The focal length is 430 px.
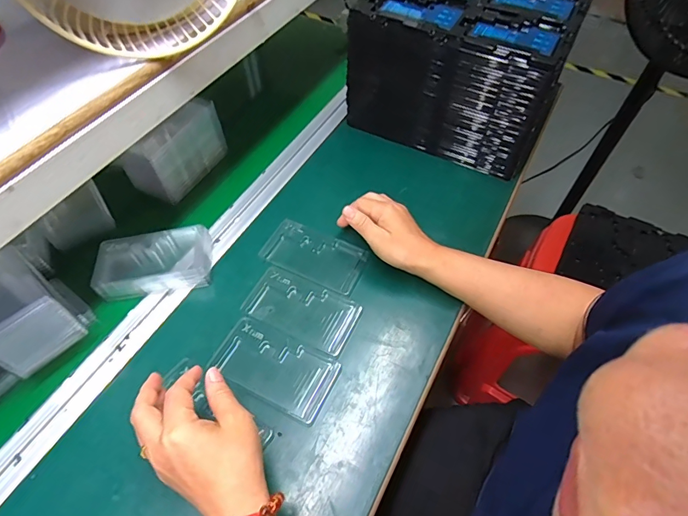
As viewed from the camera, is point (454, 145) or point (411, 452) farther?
point (454, 145)

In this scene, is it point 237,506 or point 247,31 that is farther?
point 247,31

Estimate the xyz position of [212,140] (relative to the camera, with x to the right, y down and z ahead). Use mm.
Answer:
(-191, -171, 632)

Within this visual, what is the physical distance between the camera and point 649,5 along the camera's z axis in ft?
2.146

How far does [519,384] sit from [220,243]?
2.535ft

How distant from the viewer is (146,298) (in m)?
0.521

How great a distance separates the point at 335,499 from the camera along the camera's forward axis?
39.5 centimetres

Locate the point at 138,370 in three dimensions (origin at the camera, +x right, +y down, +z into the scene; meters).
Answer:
(-0.220, 0.121, 0.467)

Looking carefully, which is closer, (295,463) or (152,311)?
(295,463)

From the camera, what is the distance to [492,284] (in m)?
0.476

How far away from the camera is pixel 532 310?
1.514 ft

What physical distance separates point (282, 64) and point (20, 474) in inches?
35.80

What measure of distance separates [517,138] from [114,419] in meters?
0.582

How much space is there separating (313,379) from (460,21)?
1.561 feet

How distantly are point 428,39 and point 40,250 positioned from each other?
21.18 inches

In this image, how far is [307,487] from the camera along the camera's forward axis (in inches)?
15.75

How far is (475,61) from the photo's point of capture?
520mm

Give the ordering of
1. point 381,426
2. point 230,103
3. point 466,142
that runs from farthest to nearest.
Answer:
point 230,103, point 466,142, point 381,426

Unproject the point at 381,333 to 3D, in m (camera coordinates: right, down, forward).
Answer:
(0.043, 0.087, 0.490)

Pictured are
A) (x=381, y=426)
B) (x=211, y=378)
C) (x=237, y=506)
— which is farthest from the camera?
(x=381, y=426)

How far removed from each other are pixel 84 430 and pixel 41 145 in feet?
0.899

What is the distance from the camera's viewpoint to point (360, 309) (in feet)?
1.657

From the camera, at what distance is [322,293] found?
514 mm
